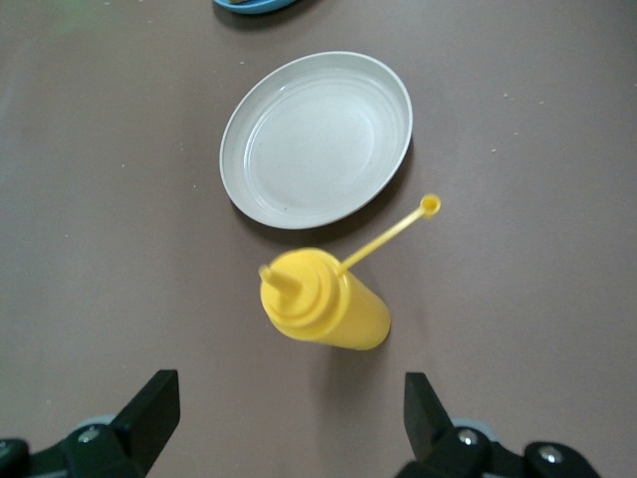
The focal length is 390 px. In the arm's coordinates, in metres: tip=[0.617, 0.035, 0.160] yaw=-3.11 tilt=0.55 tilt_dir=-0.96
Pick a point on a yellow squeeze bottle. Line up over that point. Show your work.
Yellow squeeze bottle: pixel (315, 301)
Spot straight below the gripper: (370, 377)
Error right in the picture ≈ 0.005 m, ignoring height (the point only appears left of the landing spot because of the viewpoint)
Error up in the picture ≈ 0.036 m
Picture right, in the arm's axes = (cos(yaw), sin(yaw)) = (cos(-3.11), sin(-3.11)) = (-1.000, -0.032)
Picture up, in the arm's axes = (-sin(yaw), cos(yaw)) = (0.032, -1.000)
Move = error right × picture right + error up × picture up = 0.005 × (-1.000, -0.032) + 0.036 × (0.032, -1.000) = (-0.004, -0.036) m
New position = tip + move = (0.617, 0.035) + (-0.004, -0.036) = (0.613, -0.001) m
Distance to move = √((-0.004)² + (-0.036)²) = 0.036 m
Already lined up (within 0.02 m)? 0.036 ≥ 0.02, so no
